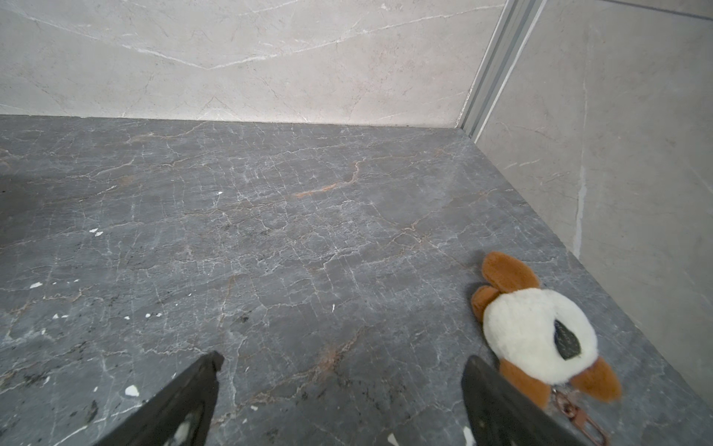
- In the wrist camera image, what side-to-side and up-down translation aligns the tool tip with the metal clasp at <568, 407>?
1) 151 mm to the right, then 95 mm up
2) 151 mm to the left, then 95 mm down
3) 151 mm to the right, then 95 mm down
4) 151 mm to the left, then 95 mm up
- 3
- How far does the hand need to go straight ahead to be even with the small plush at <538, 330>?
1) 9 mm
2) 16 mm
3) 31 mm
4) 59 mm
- 4
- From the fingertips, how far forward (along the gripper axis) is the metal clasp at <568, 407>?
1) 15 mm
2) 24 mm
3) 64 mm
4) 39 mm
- 4
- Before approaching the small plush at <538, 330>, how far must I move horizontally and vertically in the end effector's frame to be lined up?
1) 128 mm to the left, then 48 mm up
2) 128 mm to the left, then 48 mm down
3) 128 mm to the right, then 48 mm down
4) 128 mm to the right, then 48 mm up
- 3
